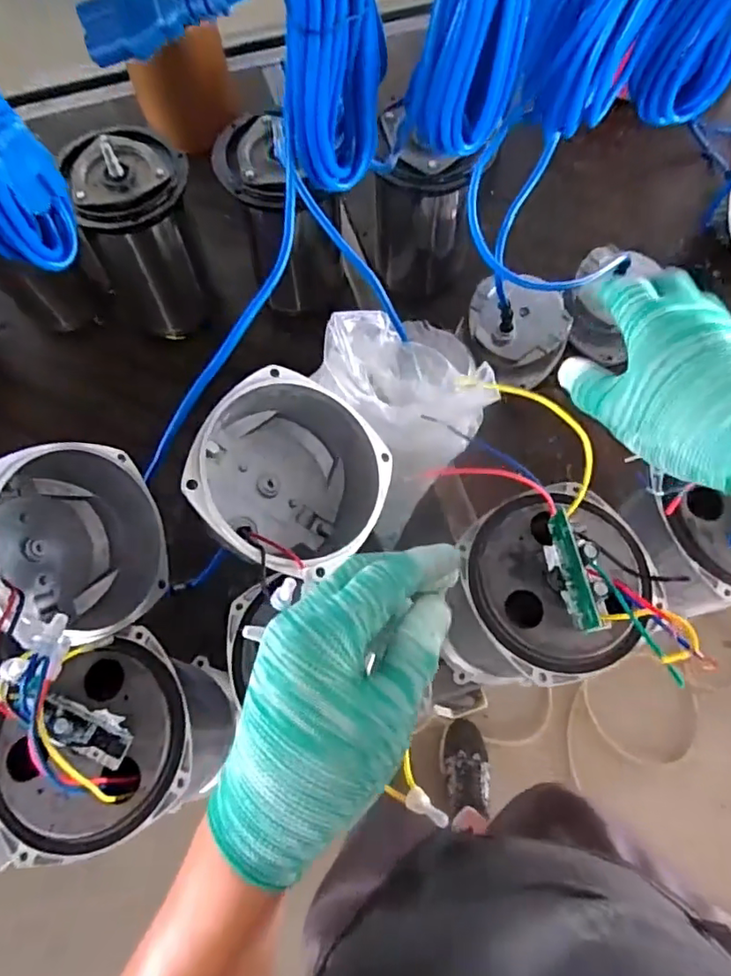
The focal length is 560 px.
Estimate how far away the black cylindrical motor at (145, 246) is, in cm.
67.6
